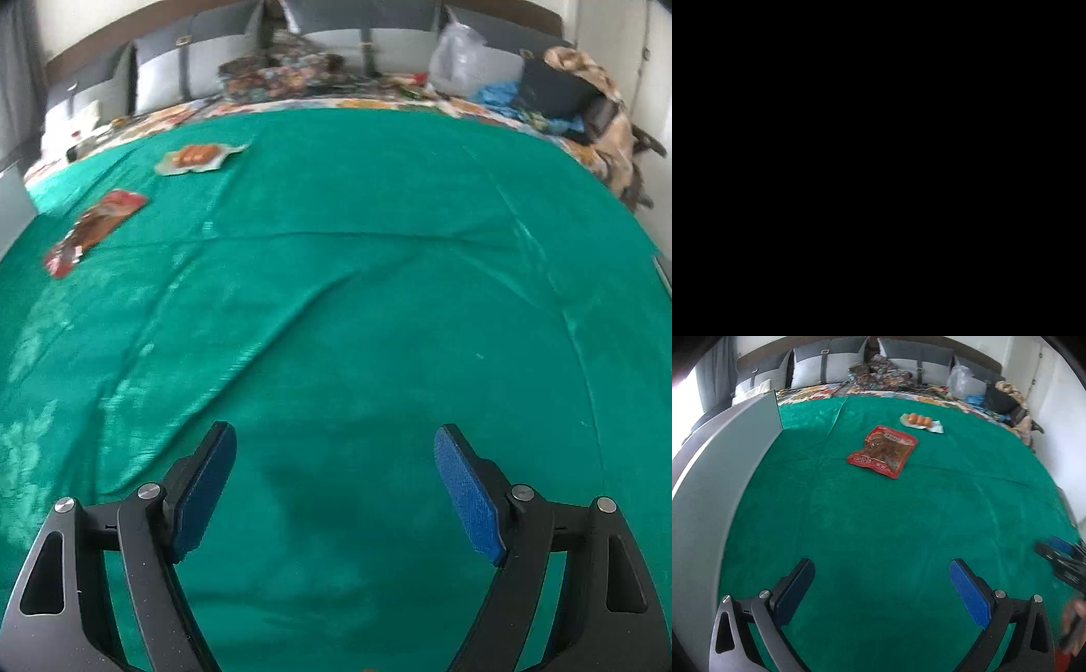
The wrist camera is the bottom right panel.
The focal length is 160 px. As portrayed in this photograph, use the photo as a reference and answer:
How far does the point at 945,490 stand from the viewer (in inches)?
7.62

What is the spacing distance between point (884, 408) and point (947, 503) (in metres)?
0.301

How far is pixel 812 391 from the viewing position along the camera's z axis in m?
0.677

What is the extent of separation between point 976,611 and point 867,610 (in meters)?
0.086

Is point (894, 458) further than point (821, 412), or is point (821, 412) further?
point (821, 412)

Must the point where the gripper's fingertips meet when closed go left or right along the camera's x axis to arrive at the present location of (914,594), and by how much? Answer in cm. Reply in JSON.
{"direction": "right", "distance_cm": 2.9}

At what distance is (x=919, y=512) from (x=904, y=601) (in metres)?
0.095

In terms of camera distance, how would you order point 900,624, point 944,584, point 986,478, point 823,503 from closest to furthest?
point 900,624, point 944,584, point 823,503, point 986,478

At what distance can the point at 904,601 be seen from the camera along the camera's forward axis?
0.120 meters

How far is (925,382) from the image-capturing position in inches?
31.75

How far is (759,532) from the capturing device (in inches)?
5.53

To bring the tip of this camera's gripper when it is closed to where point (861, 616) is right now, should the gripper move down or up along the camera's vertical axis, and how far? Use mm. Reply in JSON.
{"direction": "down", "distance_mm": 50}

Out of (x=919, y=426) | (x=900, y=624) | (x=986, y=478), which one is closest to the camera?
(x=900, y=624)

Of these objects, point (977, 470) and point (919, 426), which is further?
point (919, 426)

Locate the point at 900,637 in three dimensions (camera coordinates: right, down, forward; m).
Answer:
(0.016, 0.103, 0.102)

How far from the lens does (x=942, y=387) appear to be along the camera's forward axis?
0.775m

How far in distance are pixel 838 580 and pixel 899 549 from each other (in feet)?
0.207

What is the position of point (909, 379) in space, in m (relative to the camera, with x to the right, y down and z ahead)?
(0.154, -0.738, 0.636)

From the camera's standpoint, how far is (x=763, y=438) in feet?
0.653

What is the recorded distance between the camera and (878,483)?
191 millimetres

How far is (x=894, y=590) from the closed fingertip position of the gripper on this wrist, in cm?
3.3

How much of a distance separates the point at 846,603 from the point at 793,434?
0.301 meters

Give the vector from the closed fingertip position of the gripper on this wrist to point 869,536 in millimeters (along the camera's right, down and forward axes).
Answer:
(-11, -12, 21)

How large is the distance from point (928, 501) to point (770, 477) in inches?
8.60

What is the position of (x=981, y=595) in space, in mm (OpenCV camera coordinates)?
(52, 42, 62)

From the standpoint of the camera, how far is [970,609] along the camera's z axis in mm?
68

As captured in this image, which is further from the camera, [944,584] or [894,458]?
[894,458]
